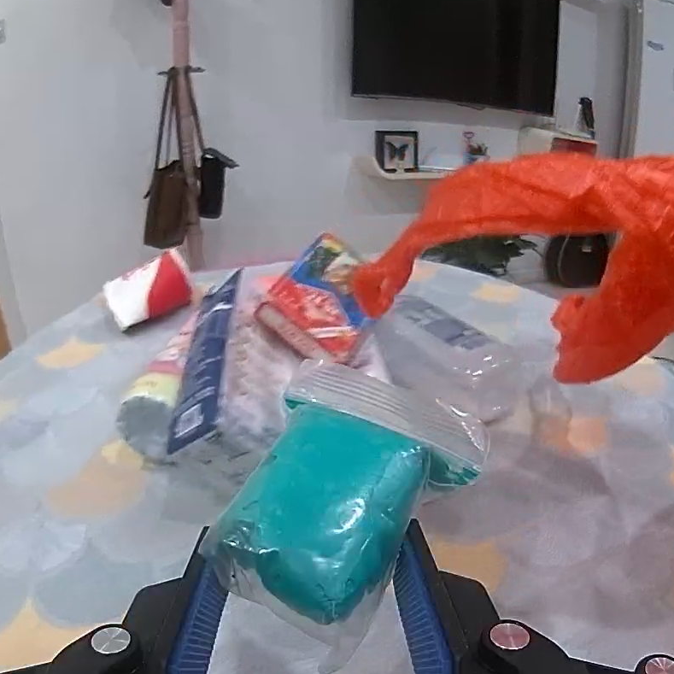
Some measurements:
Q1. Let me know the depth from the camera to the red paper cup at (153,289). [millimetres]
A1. Around 429 mm

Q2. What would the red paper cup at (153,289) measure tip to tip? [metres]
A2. Around 0.077 m

